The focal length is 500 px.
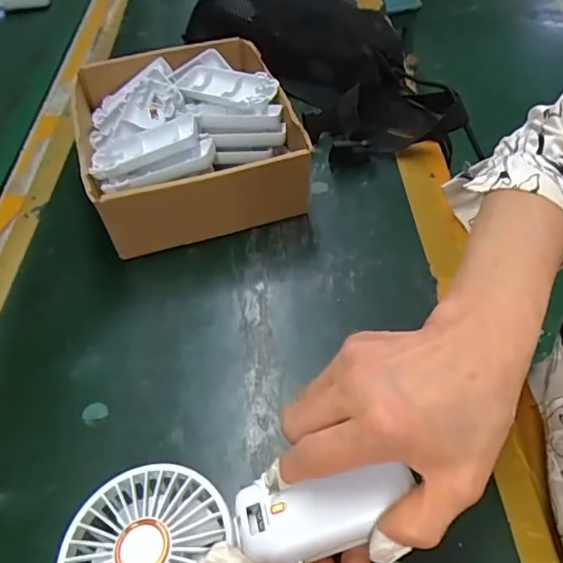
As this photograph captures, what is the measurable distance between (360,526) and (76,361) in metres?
0.230

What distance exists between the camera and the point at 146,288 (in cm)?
40.9

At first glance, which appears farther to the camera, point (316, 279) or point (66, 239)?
point (66, 239)

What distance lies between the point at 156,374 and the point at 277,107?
266 millimetres

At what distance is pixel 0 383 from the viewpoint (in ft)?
1.156

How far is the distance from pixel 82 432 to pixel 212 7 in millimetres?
530

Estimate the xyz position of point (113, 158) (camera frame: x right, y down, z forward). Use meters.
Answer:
(-0.145, -0.106, 0.431)

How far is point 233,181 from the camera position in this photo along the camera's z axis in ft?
1.294

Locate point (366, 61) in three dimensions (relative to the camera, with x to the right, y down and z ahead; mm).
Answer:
(94, -244, 558)

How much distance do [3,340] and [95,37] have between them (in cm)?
51.3

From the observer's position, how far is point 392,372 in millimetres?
229

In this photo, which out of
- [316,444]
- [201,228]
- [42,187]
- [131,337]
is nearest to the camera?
[316,444]

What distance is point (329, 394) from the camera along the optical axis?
240 mm

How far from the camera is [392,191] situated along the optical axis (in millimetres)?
488

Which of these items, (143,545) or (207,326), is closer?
(143,545)

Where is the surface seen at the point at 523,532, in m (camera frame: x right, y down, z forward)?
(0.135, 0.140, 0.287)

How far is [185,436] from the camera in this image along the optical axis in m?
0.326

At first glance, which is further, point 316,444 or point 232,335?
point 232,335

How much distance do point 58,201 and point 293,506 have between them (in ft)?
1.237

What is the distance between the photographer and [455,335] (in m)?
0.247

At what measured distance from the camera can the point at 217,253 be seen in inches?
17.04

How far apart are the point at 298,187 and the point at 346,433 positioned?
0.252 m

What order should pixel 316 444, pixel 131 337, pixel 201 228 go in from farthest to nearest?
pixel 201 228 → pixel 131 337 → pixel 316 444
